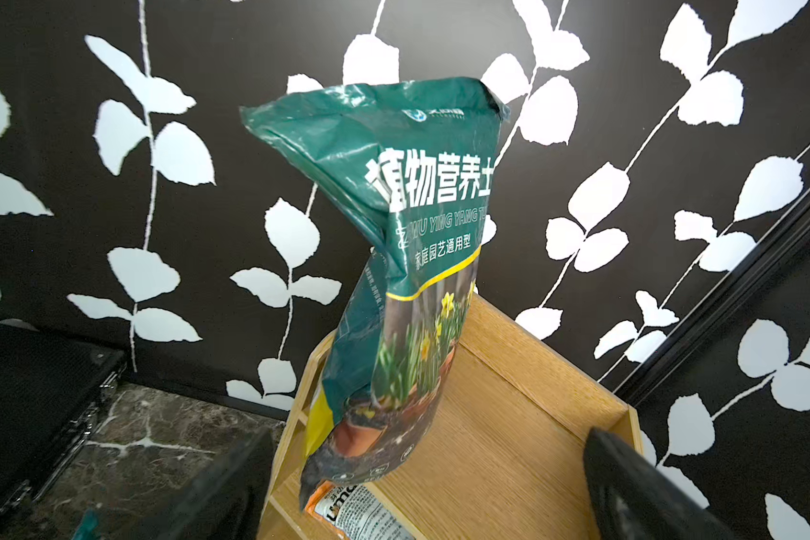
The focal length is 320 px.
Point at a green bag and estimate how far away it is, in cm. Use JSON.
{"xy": [395, 148], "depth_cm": 17.9}
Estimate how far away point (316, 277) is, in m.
0.513
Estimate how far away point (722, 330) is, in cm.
55.9
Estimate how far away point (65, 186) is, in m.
0.433
